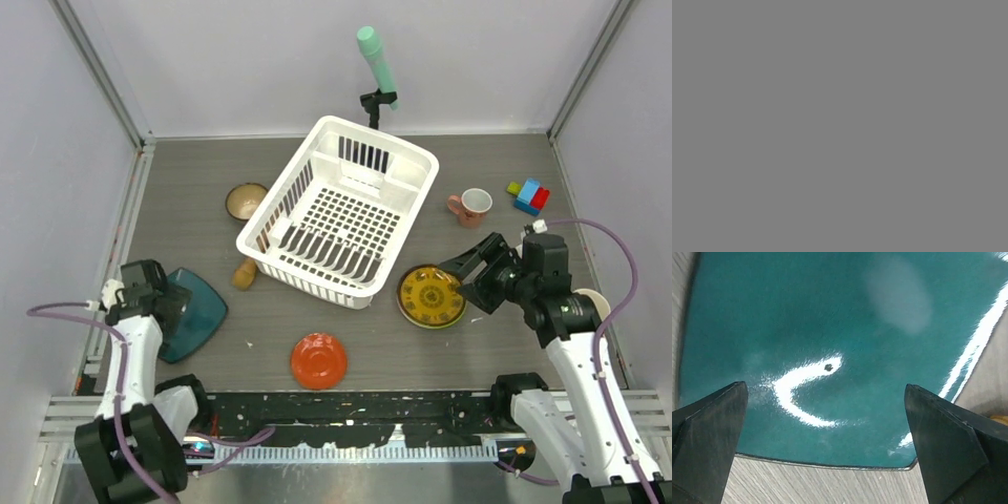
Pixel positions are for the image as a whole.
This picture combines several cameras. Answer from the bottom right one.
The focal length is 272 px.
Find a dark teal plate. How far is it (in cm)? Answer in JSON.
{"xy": [846, 315], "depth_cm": 16.8}
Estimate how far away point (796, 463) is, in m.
0.210
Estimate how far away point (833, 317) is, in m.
0.167
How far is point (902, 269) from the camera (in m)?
0.164
